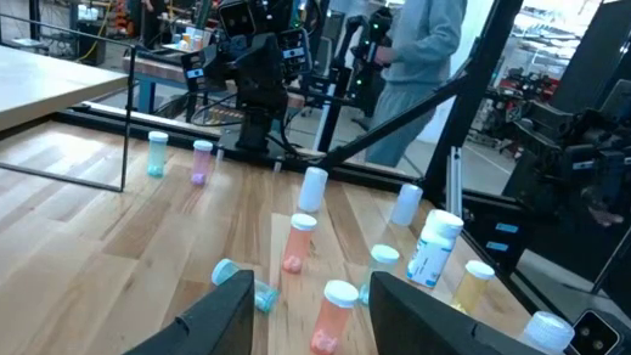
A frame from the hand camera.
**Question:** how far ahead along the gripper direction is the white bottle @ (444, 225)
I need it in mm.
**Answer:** Approx. 323 mm.

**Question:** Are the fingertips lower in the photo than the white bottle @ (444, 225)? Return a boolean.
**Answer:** True.

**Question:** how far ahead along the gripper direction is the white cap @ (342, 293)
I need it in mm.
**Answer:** Approx. 173 mm.

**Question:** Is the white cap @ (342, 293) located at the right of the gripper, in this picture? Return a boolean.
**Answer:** True

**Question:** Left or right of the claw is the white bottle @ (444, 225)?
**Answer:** Right.

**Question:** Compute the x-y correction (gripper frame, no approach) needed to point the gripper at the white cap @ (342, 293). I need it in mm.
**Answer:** 35 mm right; 101 mm down.

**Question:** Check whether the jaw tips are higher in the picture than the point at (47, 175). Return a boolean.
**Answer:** False.

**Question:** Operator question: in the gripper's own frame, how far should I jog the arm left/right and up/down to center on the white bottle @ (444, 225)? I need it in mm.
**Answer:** 171 mm right; 100 mm down.

